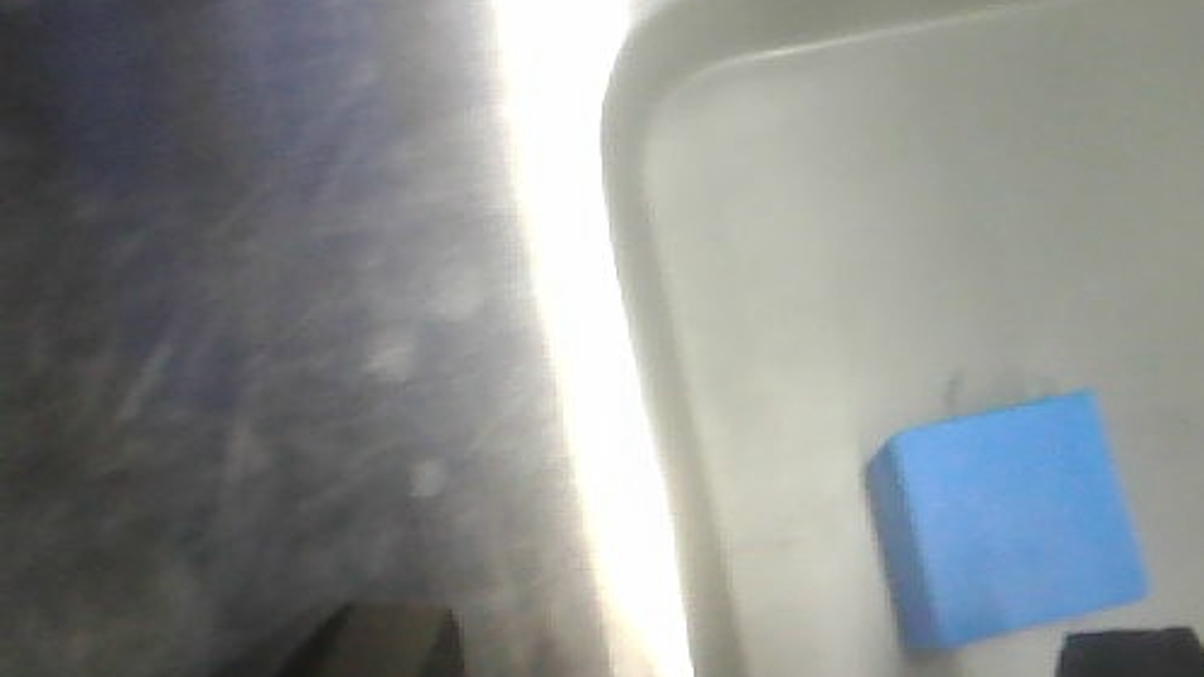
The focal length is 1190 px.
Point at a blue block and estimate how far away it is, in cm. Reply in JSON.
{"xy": [1002, 516], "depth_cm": 18.9}
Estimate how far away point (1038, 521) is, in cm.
18.9
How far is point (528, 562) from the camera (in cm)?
22.0
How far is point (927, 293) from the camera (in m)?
0.233
